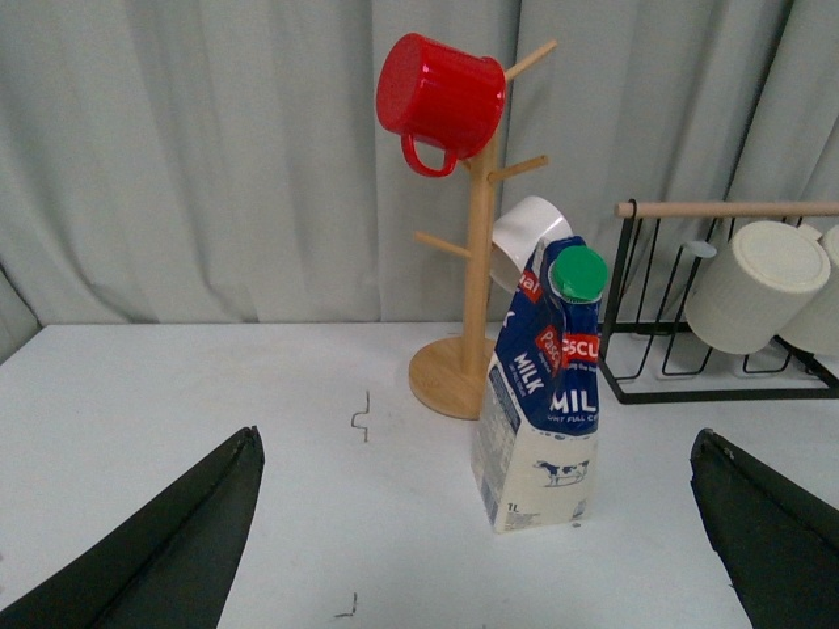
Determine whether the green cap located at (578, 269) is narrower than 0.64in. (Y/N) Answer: N
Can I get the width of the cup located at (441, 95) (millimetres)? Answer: About 88mm across.
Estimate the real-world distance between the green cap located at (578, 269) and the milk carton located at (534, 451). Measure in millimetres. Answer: The distance is about 114mm.
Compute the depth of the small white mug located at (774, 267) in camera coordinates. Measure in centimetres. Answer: That's 40.1cm.
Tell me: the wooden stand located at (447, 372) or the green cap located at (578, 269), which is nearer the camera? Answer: The green cap is in front.
